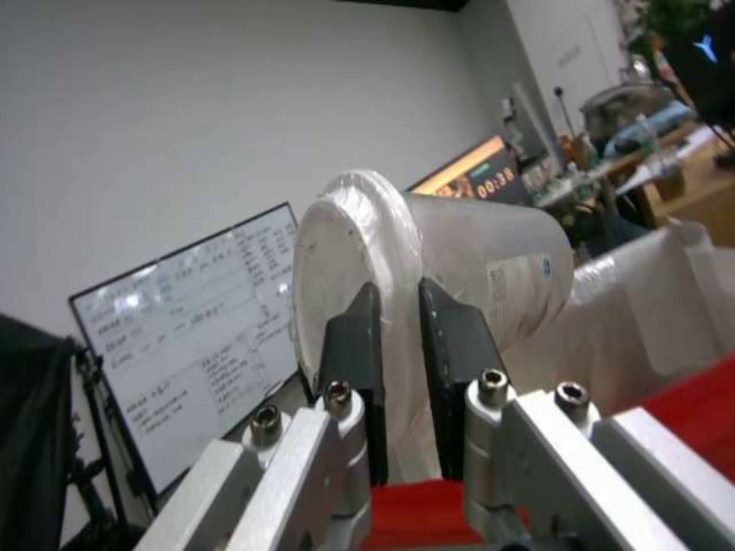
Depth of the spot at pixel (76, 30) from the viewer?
2098 mm.

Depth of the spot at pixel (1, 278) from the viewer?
1742 mm.

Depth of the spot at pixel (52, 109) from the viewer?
1972 mm.

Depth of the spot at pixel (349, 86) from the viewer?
3549 mm.

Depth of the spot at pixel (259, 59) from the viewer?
2902 mm.

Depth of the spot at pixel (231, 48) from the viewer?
2750 mm.

